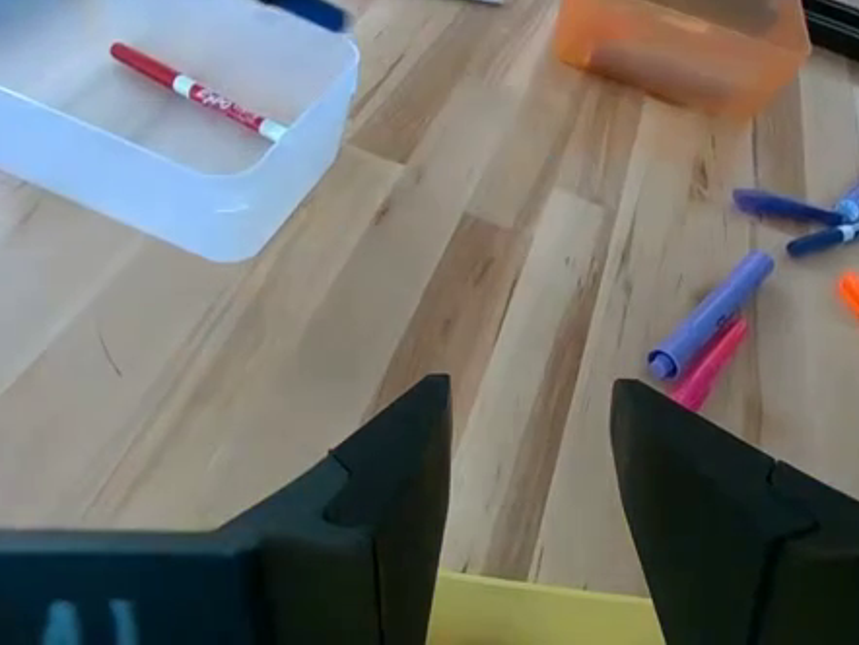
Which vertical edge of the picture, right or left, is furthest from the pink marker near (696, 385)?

Left.

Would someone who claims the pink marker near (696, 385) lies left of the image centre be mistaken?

Yes.

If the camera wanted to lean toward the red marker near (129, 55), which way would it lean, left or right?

Left.

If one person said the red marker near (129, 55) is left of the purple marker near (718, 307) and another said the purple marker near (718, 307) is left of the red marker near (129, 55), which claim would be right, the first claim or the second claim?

The first claim.

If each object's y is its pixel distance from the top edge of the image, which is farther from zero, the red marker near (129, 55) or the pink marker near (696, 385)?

The pink marker.

